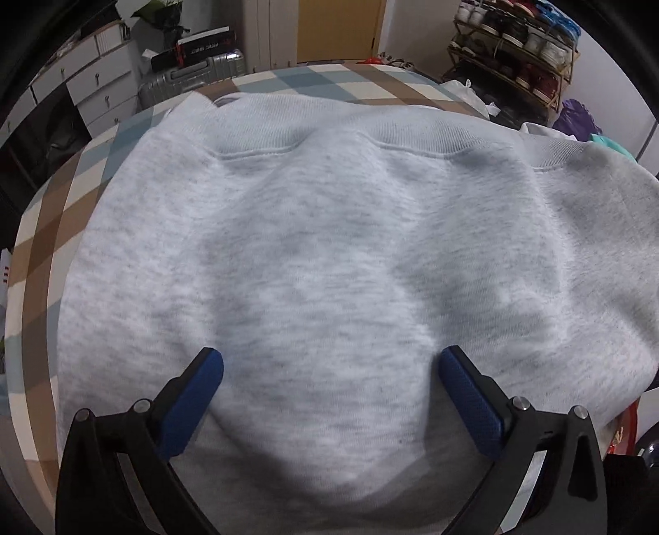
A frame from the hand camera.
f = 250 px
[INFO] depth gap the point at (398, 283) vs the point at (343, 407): 3 centimetres
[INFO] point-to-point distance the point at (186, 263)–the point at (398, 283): 12 centimetres
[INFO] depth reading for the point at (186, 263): 13 centimetres
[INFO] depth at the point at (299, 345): 10 centimetres
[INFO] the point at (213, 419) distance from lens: 9 centimetres
